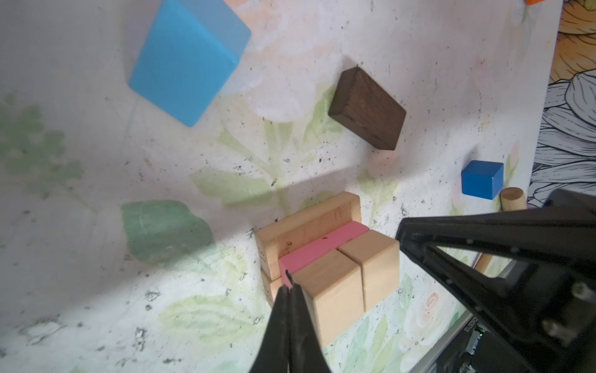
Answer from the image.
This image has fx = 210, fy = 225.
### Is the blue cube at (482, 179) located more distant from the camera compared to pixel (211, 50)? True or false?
true

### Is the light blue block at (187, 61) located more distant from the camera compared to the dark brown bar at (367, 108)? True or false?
false

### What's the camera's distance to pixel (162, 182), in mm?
Pixel (162, 182) sits about 98 millimetres away.

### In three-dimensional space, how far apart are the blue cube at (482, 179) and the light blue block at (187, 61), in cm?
Approximately 30.6 centimetres.

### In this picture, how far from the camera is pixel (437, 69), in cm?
Around 19.4 centimetres.

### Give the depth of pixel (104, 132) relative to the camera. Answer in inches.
Roughly 3.3 inches.

